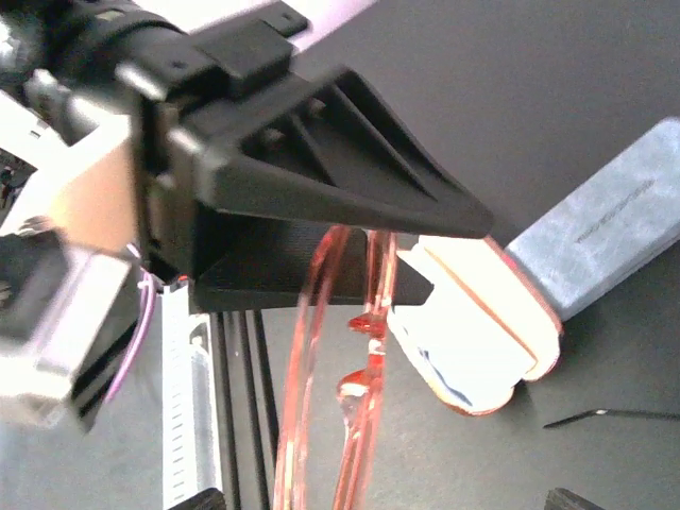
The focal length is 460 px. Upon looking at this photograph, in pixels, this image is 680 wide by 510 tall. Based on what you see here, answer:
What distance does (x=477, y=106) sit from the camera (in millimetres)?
452

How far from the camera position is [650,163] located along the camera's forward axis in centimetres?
30.5

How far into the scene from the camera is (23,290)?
0.365ft

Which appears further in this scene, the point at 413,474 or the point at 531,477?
the point at 413,474

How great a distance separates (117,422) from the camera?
52.6cm

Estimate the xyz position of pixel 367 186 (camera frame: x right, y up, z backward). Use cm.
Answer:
(0.9, 2.2, -14.5)

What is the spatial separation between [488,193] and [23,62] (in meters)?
0.34

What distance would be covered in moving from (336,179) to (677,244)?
290mm

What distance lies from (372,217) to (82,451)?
0.55 metres

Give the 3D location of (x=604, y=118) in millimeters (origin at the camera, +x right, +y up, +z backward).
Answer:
(226, 117, -375)

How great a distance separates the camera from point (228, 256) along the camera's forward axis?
0.556 feet

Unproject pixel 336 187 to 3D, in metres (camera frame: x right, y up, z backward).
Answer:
(-0.001, 0.020, -0.137)

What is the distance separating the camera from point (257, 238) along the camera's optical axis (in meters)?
0.17

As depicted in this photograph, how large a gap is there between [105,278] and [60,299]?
0.01 metres

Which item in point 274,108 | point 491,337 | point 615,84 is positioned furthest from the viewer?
point 615,84

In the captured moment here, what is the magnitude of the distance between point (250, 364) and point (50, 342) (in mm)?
363

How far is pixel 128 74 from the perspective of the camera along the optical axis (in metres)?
0.12

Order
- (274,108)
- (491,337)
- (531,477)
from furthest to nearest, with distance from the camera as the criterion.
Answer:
(491,337) → (531,477) → (274,108)

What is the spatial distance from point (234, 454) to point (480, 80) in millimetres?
438

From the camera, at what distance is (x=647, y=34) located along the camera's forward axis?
386 millimetres

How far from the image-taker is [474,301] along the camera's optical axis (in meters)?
0.35

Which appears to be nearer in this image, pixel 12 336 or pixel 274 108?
pixel 12 336

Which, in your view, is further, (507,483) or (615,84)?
(615,84)
